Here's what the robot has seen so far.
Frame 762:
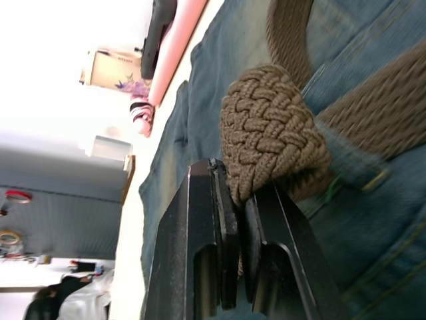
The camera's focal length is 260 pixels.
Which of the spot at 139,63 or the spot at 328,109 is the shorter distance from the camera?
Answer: the spot at 328,109
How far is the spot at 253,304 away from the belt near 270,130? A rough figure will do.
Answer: approximately 4 centimeters
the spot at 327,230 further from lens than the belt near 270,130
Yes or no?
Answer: yes
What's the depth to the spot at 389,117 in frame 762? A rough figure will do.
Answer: approximately 9 centimeters
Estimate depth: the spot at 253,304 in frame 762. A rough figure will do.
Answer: approximately 7 centimeters
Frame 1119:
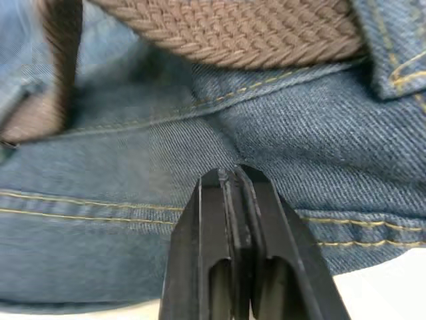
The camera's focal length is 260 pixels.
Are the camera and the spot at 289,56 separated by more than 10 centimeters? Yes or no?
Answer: no
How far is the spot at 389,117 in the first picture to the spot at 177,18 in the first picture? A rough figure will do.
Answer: approximately 46 centimeters
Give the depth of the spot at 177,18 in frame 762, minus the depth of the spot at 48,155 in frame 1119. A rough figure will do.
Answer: 33 centimeters
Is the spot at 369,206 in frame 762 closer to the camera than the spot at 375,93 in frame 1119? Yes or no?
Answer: no
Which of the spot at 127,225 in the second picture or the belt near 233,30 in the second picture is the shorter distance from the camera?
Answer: the belt near 233,30 in the second picture
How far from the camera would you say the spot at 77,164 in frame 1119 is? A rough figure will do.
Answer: approximately 13 centimeters
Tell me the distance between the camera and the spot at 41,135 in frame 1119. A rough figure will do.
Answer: approximately 14 centimeters
